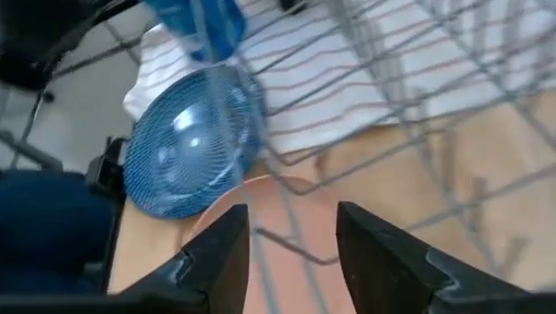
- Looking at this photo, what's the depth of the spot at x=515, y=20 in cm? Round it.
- 35 cm.
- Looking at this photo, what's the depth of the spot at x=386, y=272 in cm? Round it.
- 7 cm.
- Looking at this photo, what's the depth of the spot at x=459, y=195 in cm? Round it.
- 31 cm.
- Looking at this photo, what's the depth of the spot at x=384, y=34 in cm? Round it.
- 41 cm.
